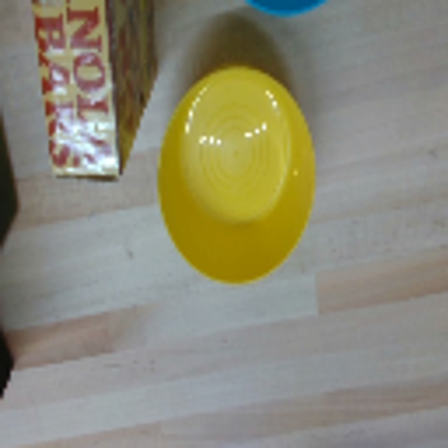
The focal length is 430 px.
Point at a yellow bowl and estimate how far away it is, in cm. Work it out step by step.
Pixel: (239, 173)
Endpoints: (159, 175), (313, 175)
Size in pixels = 313 − 159 = 154 px
True size ≈ 11.1 cm
Distance = focal length × true size / size in pixels = 430 × 11.1 / 154 = 31.0 cm
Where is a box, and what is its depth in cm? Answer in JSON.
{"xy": [96, 89], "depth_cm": 19.8}
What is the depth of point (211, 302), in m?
0.395
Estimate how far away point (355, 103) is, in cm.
33.3
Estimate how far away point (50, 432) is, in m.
0.448
